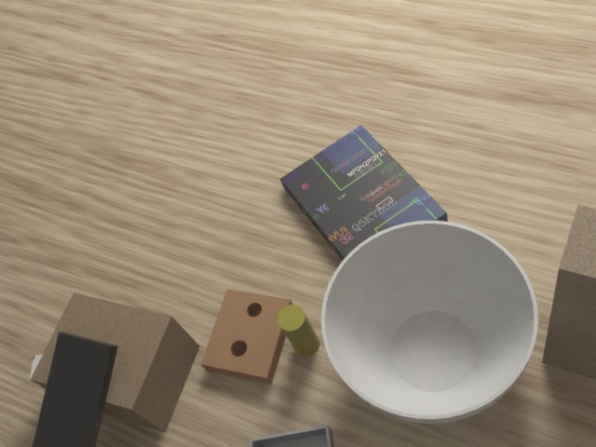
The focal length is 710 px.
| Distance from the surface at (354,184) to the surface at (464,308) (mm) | 178 |
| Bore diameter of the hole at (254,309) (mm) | 15 |
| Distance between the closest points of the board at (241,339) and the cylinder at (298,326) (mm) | 11 |
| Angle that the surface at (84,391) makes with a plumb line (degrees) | 68 |
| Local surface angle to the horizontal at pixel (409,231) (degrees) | 85 |
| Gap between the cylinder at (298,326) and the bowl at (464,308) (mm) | 23 |
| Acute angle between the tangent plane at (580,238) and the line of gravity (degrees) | 90 |
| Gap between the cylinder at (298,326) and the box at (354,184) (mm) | 69 |
